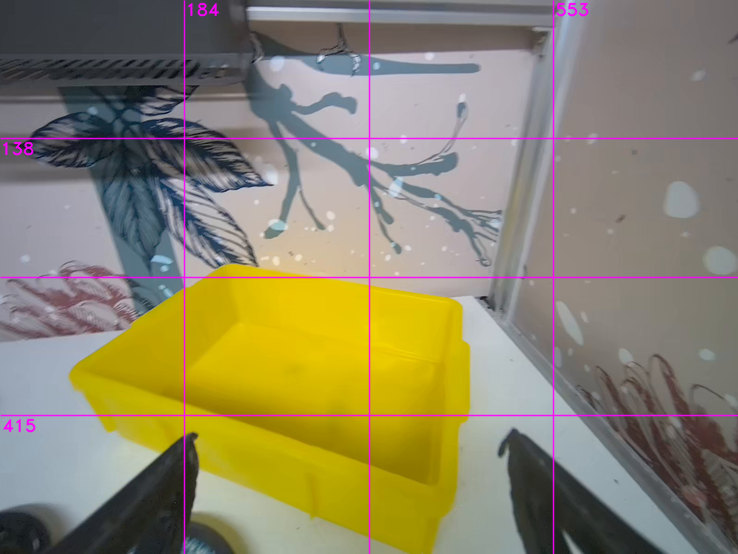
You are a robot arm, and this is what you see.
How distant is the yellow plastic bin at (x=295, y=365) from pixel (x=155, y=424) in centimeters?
17.7
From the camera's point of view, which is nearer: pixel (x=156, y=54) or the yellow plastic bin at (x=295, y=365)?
pixel (x=156, y=54)
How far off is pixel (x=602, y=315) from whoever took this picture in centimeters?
41.3
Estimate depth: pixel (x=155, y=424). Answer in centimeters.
28.3
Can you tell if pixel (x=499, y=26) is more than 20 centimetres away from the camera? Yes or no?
Yes.
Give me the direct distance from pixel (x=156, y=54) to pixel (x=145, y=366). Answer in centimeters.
31.1
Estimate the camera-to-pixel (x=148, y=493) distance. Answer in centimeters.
6.9
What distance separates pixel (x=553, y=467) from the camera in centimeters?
8.0
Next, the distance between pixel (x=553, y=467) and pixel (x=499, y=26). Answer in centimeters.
48.6
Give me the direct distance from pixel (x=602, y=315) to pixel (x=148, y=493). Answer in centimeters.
48.9
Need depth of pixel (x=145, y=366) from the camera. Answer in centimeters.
36.2
